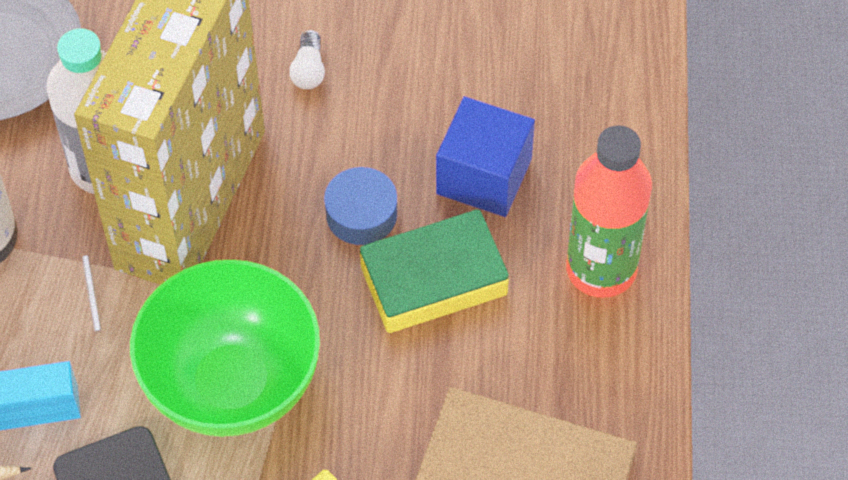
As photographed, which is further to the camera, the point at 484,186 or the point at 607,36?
the point at 607,36

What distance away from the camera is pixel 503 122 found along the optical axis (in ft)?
5.225

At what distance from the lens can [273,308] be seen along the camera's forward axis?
1547mm

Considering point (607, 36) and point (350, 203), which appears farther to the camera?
point (607, 36)

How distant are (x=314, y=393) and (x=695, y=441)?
0.859 m

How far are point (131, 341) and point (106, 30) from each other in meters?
0.325

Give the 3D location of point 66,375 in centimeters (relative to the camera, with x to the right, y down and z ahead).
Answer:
(-25.5, 9.7, 150.3)

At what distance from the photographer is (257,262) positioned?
159.9 centimetres

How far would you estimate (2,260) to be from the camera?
1596 millimetres

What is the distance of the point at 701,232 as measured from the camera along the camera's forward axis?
2.441m

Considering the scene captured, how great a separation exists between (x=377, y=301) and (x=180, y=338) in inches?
5.82

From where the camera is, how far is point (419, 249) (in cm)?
156.9

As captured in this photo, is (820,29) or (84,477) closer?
(84,477)

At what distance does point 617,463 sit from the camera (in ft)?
4.873

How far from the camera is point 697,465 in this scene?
2.293 meters

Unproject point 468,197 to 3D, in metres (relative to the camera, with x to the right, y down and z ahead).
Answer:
(0.034, -0.033, 1.613)

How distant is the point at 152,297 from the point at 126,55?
18.6 cm
